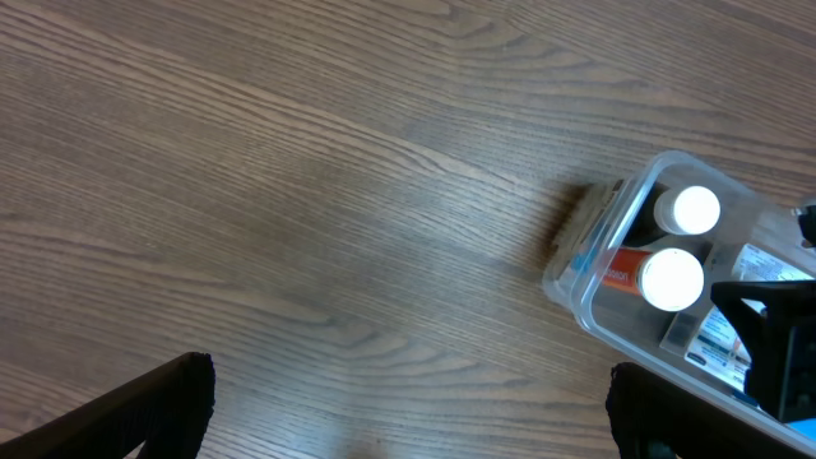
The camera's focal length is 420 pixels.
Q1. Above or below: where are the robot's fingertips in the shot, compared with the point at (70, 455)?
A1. above

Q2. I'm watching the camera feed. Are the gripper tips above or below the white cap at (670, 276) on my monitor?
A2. below

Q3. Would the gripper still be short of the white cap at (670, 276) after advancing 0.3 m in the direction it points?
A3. no

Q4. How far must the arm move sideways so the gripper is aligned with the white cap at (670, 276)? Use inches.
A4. 5.5 in right

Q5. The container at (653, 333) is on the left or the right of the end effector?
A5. right

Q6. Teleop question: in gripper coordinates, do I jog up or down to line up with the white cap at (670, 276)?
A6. down

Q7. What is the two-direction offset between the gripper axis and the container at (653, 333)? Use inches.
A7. 8.6 in right and 6.8 in down

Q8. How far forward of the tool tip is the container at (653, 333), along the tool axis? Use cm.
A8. approx. 22.0 cm

